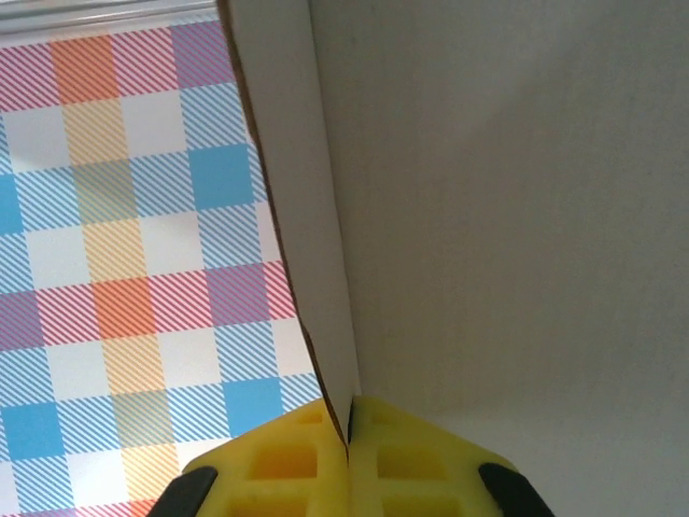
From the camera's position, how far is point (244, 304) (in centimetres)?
62.7

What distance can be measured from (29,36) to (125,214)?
11.06 inches

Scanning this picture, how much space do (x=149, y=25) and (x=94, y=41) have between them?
8.3 centimetres

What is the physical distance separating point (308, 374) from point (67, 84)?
54.8 cm

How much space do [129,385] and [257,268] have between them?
0.878ft

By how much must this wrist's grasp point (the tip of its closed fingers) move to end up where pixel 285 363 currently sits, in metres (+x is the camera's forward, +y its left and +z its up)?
(0.542, 0.082, -0.120)

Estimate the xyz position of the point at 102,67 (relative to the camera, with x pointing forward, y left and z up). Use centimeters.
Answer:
(60.0, 33.9, 27.6)

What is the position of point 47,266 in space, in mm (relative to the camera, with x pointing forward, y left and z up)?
(627, 436, -10)

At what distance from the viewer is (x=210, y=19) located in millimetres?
593

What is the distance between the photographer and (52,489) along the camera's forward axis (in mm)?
657

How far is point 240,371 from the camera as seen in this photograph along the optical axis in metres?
0.636

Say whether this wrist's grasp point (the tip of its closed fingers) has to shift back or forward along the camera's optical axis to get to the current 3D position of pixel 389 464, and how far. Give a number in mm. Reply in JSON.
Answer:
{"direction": "back", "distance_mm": 20}

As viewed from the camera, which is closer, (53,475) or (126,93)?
(126,93)

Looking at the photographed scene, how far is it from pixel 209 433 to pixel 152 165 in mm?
411

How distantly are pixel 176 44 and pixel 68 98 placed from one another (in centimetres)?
17.5

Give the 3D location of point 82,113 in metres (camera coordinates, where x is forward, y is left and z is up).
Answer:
(0.607, 0.372, 0.212)

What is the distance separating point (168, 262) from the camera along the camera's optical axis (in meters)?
0.624

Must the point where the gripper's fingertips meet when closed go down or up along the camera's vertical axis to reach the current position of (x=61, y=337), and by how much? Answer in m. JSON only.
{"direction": "down", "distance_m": 0.083}

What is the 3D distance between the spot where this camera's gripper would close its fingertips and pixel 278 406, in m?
0.586

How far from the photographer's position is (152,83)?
0.602 metres

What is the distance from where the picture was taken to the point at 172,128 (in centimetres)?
60.8

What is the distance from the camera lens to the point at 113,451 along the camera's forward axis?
650 mm

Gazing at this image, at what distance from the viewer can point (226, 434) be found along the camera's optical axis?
644 millimetres
